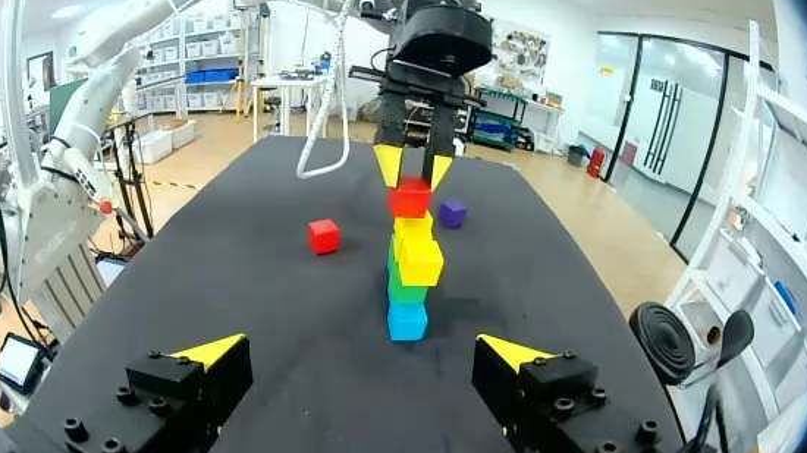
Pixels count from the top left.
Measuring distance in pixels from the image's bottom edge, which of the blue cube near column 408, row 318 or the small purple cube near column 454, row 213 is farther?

the small purple cube

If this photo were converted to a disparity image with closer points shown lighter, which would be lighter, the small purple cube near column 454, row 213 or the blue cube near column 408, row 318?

the blue cube

